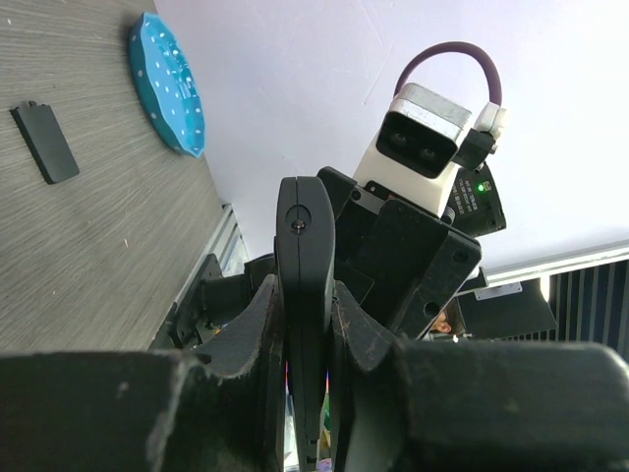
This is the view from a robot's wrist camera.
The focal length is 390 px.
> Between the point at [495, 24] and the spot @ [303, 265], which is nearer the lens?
The spot @ [303, 265]
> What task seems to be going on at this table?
A robot seems to be getting ready to pick up a small flat black piece from the table.
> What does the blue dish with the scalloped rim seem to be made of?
Plastic
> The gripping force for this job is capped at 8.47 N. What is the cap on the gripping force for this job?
8.47 N
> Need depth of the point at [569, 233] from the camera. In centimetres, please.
84.1 cm
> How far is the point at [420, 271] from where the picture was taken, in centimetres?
22.0 cm
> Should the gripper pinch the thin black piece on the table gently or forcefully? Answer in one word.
Gently
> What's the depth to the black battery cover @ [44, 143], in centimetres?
28.6 cm
